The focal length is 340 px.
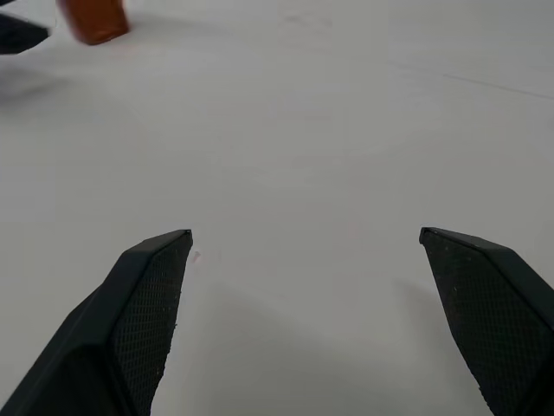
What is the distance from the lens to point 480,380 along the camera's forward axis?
72 millimetres

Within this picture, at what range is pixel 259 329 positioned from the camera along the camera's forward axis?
4.16 inches

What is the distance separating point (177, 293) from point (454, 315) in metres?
0.070

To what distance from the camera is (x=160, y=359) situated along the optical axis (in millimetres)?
75

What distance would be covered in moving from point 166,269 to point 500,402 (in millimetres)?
75

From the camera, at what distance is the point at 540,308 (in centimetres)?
6.0

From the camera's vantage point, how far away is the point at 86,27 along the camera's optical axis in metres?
0.339

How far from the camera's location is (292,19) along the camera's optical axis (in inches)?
14.10

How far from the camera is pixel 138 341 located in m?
0.064

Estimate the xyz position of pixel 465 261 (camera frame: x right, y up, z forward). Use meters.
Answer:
(0.045, -0.012, 0.080)

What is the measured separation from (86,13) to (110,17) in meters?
0.024

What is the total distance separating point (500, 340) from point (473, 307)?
0.010m

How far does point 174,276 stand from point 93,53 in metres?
0.347

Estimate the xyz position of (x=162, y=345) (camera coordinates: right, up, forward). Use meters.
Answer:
(-0.025, -0.030, 0.076)

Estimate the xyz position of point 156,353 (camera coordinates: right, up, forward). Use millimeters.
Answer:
(-25, -31, 72)

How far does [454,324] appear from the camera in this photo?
8.3 cm

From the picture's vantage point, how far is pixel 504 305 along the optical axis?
6.7cm
